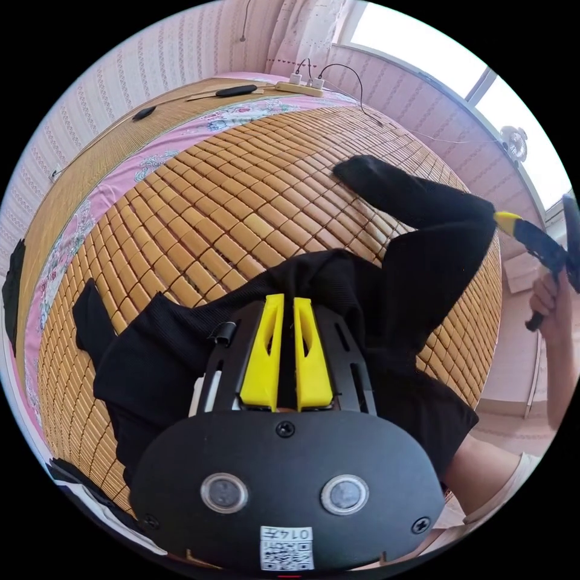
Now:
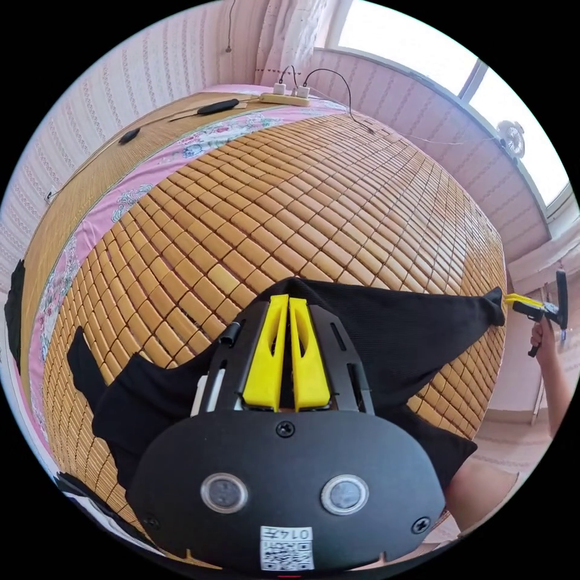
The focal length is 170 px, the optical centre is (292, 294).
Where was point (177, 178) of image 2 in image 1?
[205, 146]
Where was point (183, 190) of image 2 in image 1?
[212, 155]
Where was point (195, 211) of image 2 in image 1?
[227, 172]
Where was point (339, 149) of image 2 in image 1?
[352, 136]
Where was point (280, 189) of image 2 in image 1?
[305, 162]
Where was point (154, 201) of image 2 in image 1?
[182, 163]
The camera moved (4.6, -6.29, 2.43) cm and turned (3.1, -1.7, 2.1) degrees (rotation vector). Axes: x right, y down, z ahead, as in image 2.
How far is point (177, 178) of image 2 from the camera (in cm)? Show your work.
In image 1: (205, 146)
Lens distortion: too large to triangulate
Depth by eye ≈ 26.2 cm
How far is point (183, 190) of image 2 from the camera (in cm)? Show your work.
In image 1: (212, 155)
Lens distortion: too large to triangulate
Depth by eye ≈ 25.2 cm
